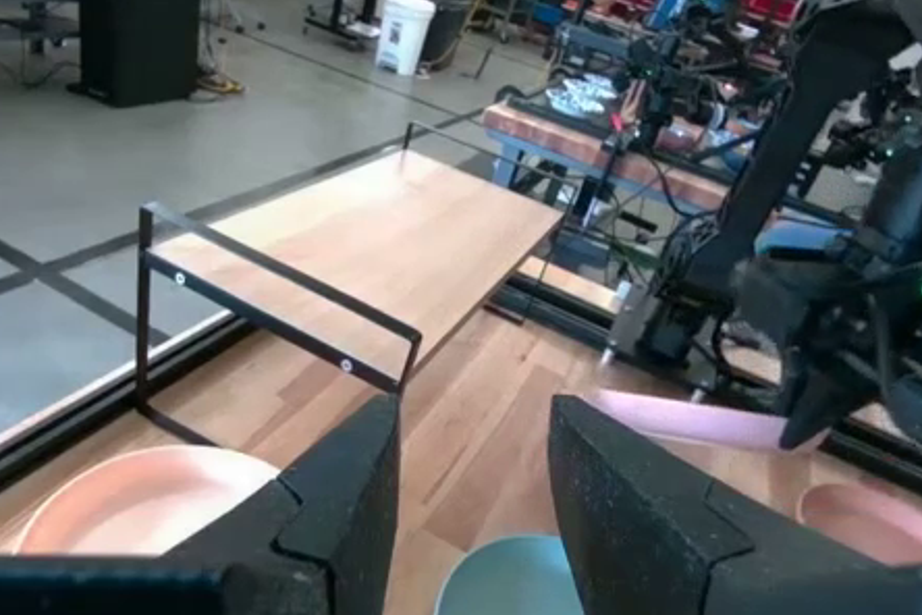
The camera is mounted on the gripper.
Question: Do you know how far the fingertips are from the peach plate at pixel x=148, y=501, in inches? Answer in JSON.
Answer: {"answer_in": 16.2}

